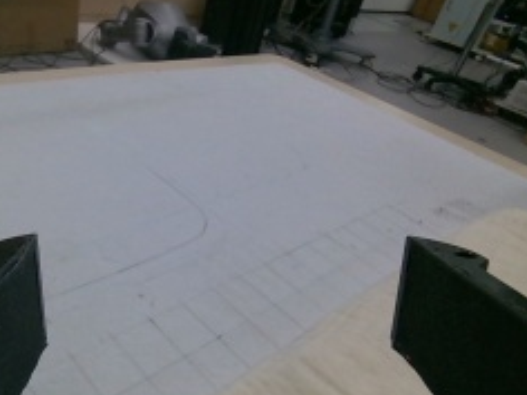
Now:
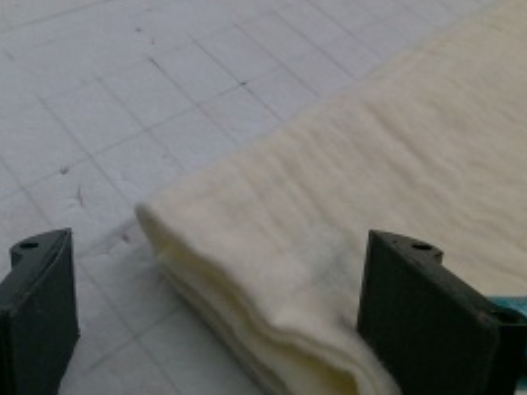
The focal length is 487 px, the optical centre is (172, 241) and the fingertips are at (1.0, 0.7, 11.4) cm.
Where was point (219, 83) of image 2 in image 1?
[201, 337]
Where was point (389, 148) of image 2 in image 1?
[321, 390]
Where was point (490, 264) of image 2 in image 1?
out of view
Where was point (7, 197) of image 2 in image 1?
out of view
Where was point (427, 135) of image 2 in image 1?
[349, 378]
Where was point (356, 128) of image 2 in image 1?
[295, 376]
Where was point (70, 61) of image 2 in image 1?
[91, 322]
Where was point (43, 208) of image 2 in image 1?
out of view
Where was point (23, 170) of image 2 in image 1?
out of view
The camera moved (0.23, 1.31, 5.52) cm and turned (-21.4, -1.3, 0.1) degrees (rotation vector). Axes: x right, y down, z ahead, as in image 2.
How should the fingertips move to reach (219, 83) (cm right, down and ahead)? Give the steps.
Match in image 1: (201, 337)
Lens distortion: small
Corrected for the turn = (201, 337) rotated by (21.4, 1.3, -0.1) degrees = (212, 153)
Parallax in y = 153 - 83 = 70 px
Pixels from centre = 153 - 241 = -88 px
Depth = (focal length * move down - pixels from centre * move ahead) / parallax = (487 * 1.31 - (-88) * 5.52) / 70 = (637.97 - (-485.76)) / 70 = 1123.73 / 70 = 16.1 cm
Right of the camera = (x - centre x) * depth / focal length = (219 - 172) * 16.1 / 487 = 1.6 cm
Down from the camera = (y - centre y) * depth / focal length = (83 - 241) * 16.1 / 487 = -5.2 cm
Offset = (right, down, depth) - fingertips = (1.6, -5.2, 16.1) - (1.0, 0.7, 11.4) = (0.6, -5.9, 4.7) cm
Between the fingers? no
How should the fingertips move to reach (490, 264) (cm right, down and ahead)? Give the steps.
Match in image 1: out of view, so can't triangulate
Estimated depth: about 12.4 cm
Right of the camera = (x - centre x) * depth / focal length = (490 - 172) * 12.4 / 487 = 8.1 cm
Down from the camera = (y - centre y) * depth / focal length = (264 - 241) * 12.4 / 487 = 0.6 cm
Offset = (right, down, depth) - fingertips = (8.1, 0.6, 12.4) - (1.0, 0.7, 11.4) = (7.1, -0.1, 1.0) cm
Between the fingers? no
